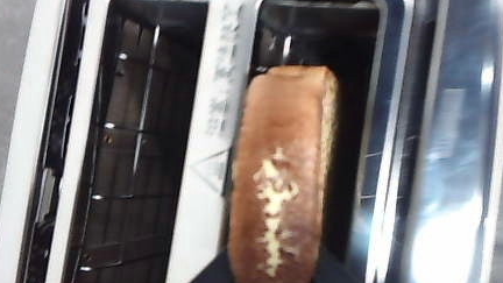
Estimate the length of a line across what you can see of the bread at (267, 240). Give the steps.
Real size: about 1.7 cm
Edge pixels: (228, 236), (319, 246)
Size in pixels = sqrt((319 - 228)^2 + (246 - 236)^2) = 92 px
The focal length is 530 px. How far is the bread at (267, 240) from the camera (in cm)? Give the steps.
Distance from the camera = focal length * real size / size in pixels = 530 * 1.7 / 92 = 9.8 cm
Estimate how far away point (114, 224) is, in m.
0.20
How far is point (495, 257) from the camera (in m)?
0.30
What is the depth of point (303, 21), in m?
0.16
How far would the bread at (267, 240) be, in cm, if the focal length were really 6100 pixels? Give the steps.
Distance from the camera = focal length * real size / size in pixels = 6100 * 1.7 / 92 = 112.7 cm
